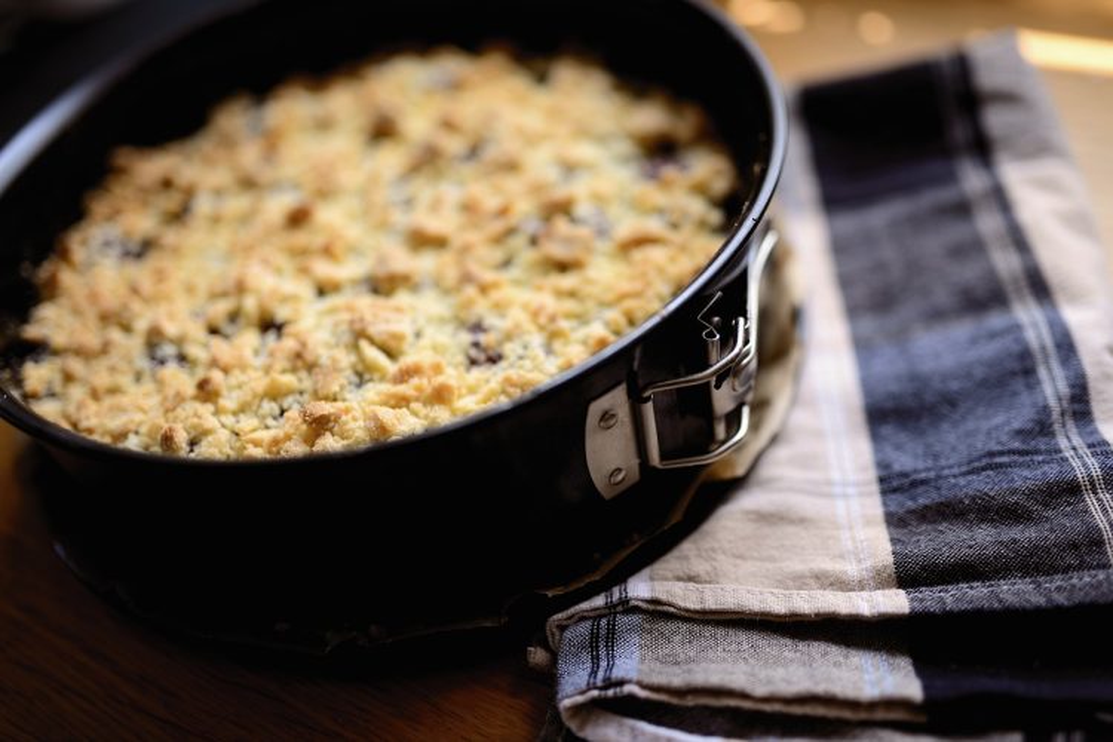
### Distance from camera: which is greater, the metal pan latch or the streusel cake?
The streusel cake.

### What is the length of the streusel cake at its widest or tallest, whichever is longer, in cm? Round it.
23 cm.

